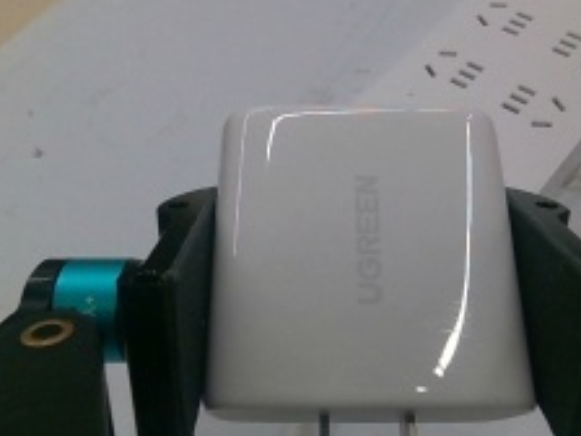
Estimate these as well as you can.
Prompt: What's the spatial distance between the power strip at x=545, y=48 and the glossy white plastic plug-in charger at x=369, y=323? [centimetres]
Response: Around 21.0 centimetres

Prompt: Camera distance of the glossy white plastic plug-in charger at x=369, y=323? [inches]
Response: Around 3.5 inches

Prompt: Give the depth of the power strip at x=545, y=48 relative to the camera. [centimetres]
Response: Around 25.0 centimetres

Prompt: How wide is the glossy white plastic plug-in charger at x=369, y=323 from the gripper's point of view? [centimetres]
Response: Around 4.9 centimetres

